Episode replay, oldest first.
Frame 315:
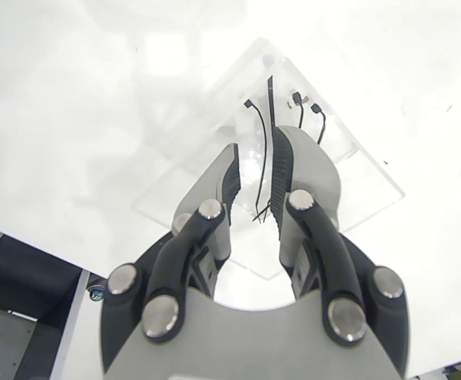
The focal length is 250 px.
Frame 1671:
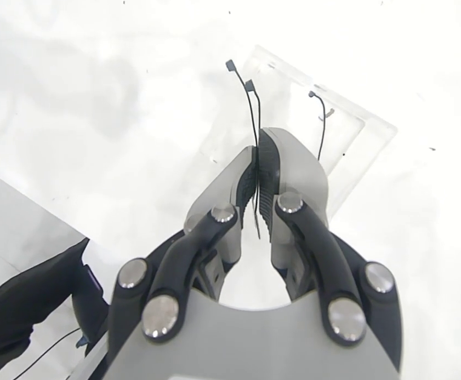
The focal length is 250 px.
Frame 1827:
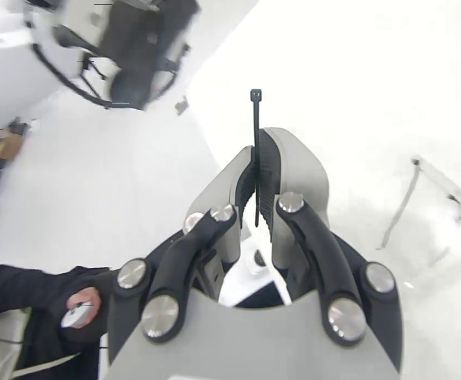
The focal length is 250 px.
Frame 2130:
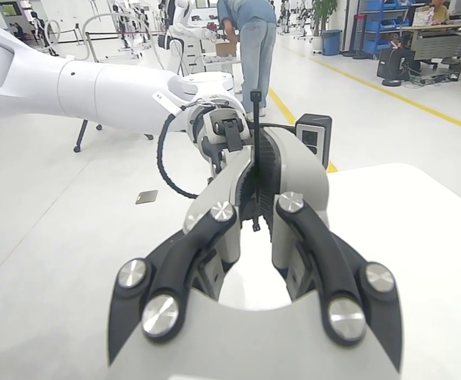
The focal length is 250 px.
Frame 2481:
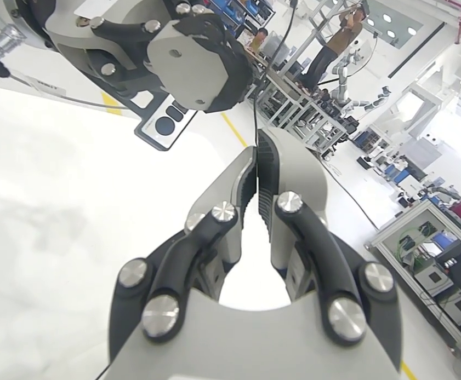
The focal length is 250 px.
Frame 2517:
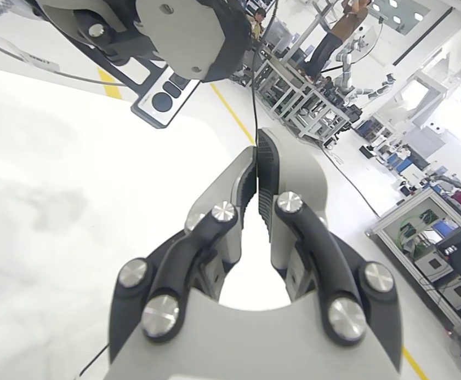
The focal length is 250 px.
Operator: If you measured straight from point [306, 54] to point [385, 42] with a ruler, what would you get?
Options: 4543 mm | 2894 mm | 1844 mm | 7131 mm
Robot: 2894 mm
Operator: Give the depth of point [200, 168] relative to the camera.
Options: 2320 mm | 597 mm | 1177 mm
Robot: 597 mm
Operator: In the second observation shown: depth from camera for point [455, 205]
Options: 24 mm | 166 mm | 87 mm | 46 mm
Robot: 166 mm
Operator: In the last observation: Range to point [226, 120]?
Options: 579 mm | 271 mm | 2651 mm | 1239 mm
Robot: 2651 mm
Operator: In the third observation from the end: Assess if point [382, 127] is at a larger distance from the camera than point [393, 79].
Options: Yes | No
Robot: No
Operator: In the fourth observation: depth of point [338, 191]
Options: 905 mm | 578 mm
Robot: 578 mm
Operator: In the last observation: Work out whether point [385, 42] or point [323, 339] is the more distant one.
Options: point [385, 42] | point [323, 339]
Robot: point [385, 42]
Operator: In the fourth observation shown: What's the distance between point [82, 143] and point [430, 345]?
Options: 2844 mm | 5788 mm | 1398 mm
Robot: 2844 mm
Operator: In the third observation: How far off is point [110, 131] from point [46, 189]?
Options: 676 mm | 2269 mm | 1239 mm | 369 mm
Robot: 1239 mm
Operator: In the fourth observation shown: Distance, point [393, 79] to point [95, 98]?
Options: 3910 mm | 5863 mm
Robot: 3910 mm
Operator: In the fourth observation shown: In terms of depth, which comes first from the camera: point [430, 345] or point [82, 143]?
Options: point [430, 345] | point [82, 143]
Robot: point [430, 345]
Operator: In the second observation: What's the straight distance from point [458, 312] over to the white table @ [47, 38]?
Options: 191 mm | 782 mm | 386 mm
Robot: 386 mm
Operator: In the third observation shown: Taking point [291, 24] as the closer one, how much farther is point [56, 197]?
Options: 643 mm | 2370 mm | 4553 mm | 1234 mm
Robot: 2370 mm
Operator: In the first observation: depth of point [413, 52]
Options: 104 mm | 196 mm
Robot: 104 mm
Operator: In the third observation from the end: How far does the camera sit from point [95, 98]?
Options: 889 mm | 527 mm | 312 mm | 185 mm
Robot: 312 mm
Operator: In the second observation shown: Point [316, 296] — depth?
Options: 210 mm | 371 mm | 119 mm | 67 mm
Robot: 67 mm
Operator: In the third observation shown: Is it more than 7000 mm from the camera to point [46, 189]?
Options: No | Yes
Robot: No
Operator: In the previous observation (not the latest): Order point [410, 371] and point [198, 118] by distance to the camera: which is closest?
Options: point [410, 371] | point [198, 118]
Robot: point [410, 371]
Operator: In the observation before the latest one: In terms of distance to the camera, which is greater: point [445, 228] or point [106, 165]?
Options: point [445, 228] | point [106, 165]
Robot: point [445, 228]
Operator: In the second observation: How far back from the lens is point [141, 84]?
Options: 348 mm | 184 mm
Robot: 184 mm
